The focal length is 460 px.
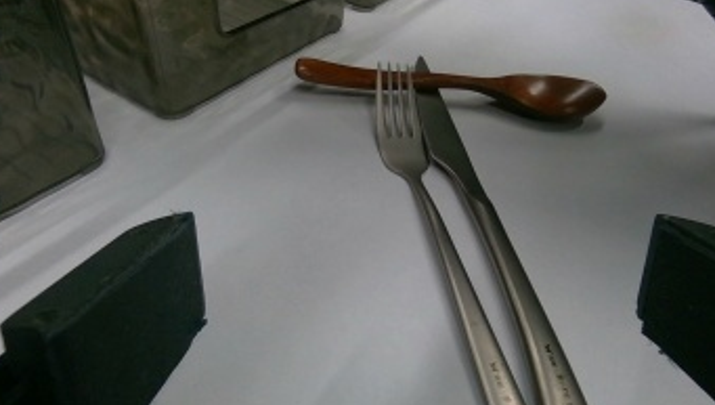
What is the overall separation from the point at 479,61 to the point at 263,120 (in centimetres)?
15.9

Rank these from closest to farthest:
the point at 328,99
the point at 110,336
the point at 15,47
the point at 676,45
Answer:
the point at 110,336 → the point at 15,47 → the point at 328,99 → the point at 676,45

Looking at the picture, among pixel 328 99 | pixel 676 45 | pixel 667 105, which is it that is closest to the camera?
pixel 328 99

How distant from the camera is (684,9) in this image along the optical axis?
0.43 metres

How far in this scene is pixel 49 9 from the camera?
0.15 m

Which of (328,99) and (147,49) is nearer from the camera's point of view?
(147,49)

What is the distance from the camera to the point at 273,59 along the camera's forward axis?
10.42 inches

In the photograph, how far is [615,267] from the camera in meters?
0.19

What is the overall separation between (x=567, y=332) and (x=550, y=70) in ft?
0.68

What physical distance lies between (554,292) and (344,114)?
137mm

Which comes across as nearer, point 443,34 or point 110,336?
point 110,336

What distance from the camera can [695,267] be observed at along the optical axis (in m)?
0.07

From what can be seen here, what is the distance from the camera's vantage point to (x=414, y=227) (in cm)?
19.5

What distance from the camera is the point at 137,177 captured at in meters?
0.20

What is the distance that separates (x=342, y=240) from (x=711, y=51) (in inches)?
15.07

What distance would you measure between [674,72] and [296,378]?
35.6 cm

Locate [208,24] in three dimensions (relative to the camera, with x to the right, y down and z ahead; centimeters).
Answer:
(-6.8, -8.2, 21.1)

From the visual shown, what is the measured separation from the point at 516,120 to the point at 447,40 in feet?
0.31

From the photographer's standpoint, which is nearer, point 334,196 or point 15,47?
point 15,47

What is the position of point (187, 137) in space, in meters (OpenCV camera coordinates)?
(-0.080, -0.031, 0.218)

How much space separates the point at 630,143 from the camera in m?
0.26

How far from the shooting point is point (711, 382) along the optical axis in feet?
0.22

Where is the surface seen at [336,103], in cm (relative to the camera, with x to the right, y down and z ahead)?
(-1.1, -5.4, 25.0)
